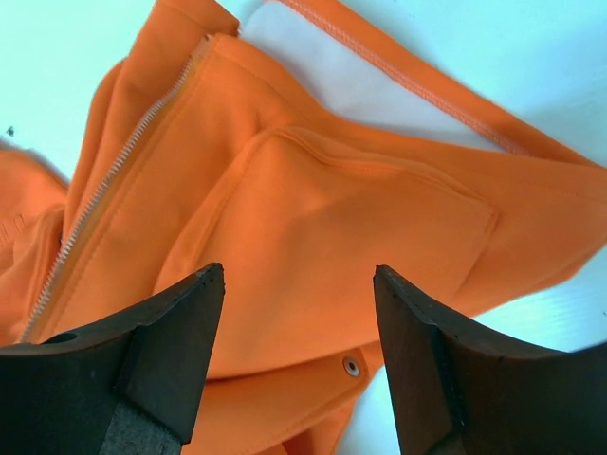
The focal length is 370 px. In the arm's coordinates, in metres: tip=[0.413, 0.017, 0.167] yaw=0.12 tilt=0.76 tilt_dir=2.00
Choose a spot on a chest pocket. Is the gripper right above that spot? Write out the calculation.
Chest pocket: at (332, 256)
Going straight down, the gripper lands at: (335, 241)
Offset right in the picture ~ -0.001 m
Offset up in the picture ~ -0.009 m
Picture right, in the arm's axes = (cos(yaw), sin(yaw)) = (cos(0.12), sin(0.12)) = (0.993, 0.120)
Picture up, in the arm's axes = (-sin(yaw), cos(yaw)) = (-0.120, 0.993)
Move = offset right * picture right + offset up * picture up = -0.001 * (0.993, 0.120) + (-0.009) * (-0.120, 0.993) = (0.000, -0.009) m
Goal = tip + move = (0.413, 0.017) + (0.000, -0.009) = (0.413, 0.008) m
Distance to move = sqrt(0.000**2 + (-0.009)**2) = 0.009 m
Lined up (within 0.02 m)? 0.009 < 0.02, so yes
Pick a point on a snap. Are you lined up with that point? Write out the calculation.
Snap: at (351, 366)
Going straight down, the gripper lands at: (335, 241)
Offset right in the picture ~ 0.005 m
Offset up in the picture ~ -0.096 m
Picture right, in the arm's axes = (cos(yaw), sin(yaw)) = (cos(0.12), sin(0.12)) = (0.993, 0.120)
Picture up, in the arm's axes = (-sin(yaw), cos(yaw)) = (-0.120, 0.993)
Move = offset right * picture right + offset up * picture up = 0.005 * (0.993, 0.120) + (-0.096) * (-0.120, 0.993) = (0.016, -0.095) m
Goal = tip + move = (0.413, 0.017) + (0.016, -0.095) = (0.429, -0.078) m
Distance to move = sqrt(0.016**2 + (-0.095)**2) = 0.096 m
Lined up (within 0.02 m)? 0.096 >= 0.02, so no
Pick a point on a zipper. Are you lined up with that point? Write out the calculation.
Zipper: at (110, 179)
Going straight down, the gripper lands at: (335, 241)
Offset right in the picture ~ -0.115 m
Offset up in the picture ~ 0.035 m
Picture right, in the arm's axes = (cos(yaw), sin(yaw)) = (cos(0.12), sin(0.12)) = (0.993, 0.120)
Picture up, in the arm's axes = (-sin(yaw), cos(yaw)) = (-0.120, 0.993)
Move = offset right * picture right + offset up * picture up = -0.115 * (0.993, 0.120) + 0.035 * (-0.120, 0.993) = (-0.118, 0.021) m
Goal = tip + move = (0.413, 0.017) + (-0.118, 0.021) = (0.295, 0.038) m
Distance to move = sqrt((-0.118)**2 + 0.021**2) = 0.120 m
Lined up (within 0.02 m)? 0.120 >= 0.02, so no
